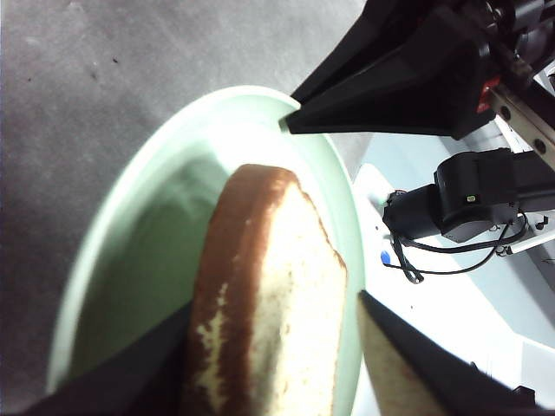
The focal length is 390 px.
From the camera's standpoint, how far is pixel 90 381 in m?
0.075

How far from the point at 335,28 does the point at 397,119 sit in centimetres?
42.5

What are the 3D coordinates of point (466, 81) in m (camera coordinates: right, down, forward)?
(0.077, -0.054, 0.167)

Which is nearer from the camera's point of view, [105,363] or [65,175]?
[105,363]

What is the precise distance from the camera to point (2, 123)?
0.247 meters

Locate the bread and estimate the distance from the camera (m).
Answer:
(269, 294), 0.094 m

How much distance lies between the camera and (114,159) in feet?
0.947

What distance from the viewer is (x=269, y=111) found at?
0.174 m

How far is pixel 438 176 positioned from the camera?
0.451 meters

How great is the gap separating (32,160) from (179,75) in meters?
0.146

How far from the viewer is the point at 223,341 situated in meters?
0.086

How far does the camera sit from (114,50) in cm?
31.3

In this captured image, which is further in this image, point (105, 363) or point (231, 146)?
point (231, 146)

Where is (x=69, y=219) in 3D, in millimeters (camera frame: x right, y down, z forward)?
(-140, 7, 258)

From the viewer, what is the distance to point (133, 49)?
12.81 inches

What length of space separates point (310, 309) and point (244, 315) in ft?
0.118

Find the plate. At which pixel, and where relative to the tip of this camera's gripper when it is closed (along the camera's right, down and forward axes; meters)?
(164, 233), offset (-0.042, -0.021, 0.013)

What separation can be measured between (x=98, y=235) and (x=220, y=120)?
7.4cm

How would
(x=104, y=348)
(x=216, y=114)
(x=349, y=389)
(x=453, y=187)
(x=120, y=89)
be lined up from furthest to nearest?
(x=453, y=187) → (x=120, y=89) → (x=349, y=389) → (x=216, y=114) → (x=104, y=348)
